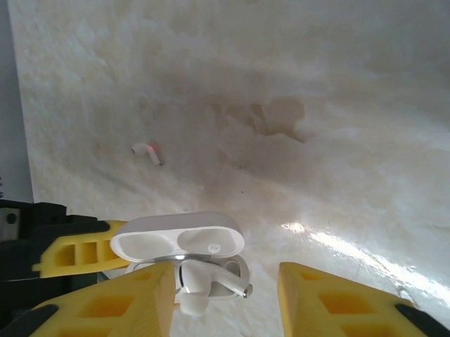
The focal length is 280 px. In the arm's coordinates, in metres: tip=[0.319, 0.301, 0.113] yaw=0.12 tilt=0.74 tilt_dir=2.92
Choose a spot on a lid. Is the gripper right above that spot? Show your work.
Lid: pixel (205, 233)
Where the gripper would land: (334, 200)
Offset right in the picture ~ -0.024 m
Offset up in the picture ~ 0.003 m
Picture right, in the arm's axes = (cos(yaw), sin(yaw)) = (cos(0.12), sin(0.12)) = (0.993, 0.120)
Picture up, in the arm's axes = (-sin(yaw), cos(yaw)) = (-0.120, 0.993)
Move = offset right * picture right + offset up * picture up = -0.024 * (0.993, 0.120) + 0.003 * (-0.120, 0.993) = (-0.024, 0.000) m
Target = tip + move = (0.319, 0.301) + (-0.024, 0.000) = (0.295, 0.301) m
Distance to move = sqrt((-0.024)**2 + 0.000**2) = 0.024 m
Lined up (within 0.02 m)? 0.024 >= 0.02, so no
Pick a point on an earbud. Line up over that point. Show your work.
Earbud: pixel (197, 275)
Where the gripper would land: (334, 200)
Offset right in the picture ~ -0.025 m
Offset up in the picture ~ -0.015 m
Picture right, in the arm's axes = (cos(yaw), sin(yaw)) = (cos(0.12), sin(0.12)) = (0.993, 0.120)
Picture up, in the arm's axes = (-sin(yaw), cos(yaw)) = (-0.120, 0.993)
Move = offset right * picture right + offset up * picture up = -0.025 * (0.993, 0.120) + (-0.015) * (-0.120, 0.993) = (-0.023, -0.018) m
Target = tip + move = (0.319, 0.301) + (-0.023, -0.018) = (0.296, 0.283) m
Distance to move = sqrt((-0.023)**2 + (-0.018)**2) = 0.029 m
Lined up to begin with (within 0.02 m)? 0.029 >= 0.02, so no
